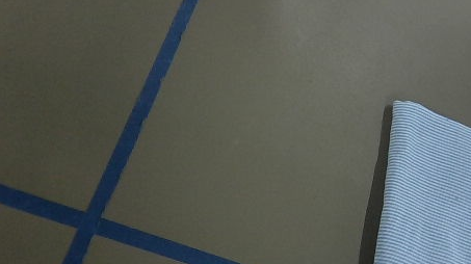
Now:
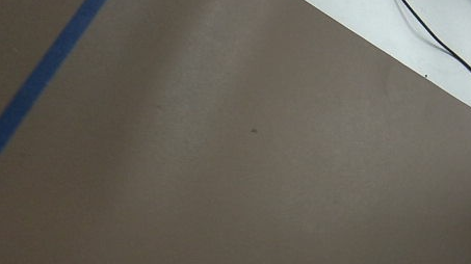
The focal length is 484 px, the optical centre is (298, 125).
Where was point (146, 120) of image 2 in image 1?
out of view
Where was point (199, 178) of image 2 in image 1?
out of view
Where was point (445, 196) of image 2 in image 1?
out of view
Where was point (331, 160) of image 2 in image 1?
out of view
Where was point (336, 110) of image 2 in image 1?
out of view
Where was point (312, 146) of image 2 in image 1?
out of view
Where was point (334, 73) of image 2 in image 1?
out of view
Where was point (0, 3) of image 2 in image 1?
out of view
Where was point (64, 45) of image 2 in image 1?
out of view
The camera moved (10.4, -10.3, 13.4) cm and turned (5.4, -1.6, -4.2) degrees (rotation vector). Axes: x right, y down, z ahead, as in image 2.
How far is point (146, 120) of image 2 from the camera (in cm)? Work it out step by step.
Same point in image 1: out of view, so can't triangulate
Depth by eye ≈ 28.0 cm
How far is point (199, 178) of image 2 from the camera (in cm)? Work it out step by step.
Same point in image 1: out of view, so can't triangulate
Depth by eye ≈ 28.3 cm
